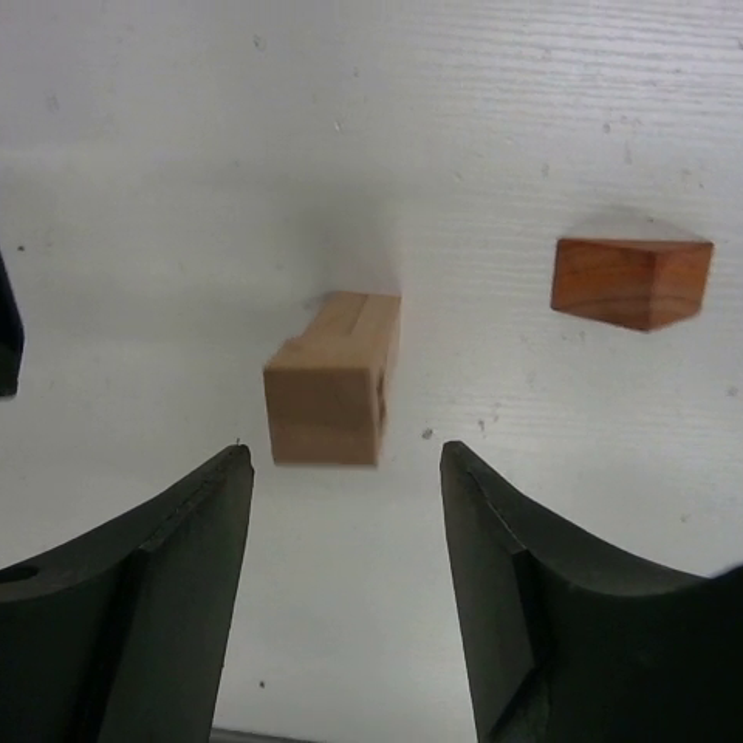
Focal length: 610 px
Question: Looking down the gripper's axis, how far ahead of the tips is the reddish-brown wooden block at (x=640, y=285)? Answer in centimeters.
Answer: 8.4

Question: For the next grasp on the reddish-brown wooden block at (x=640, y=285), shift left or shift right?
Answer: right

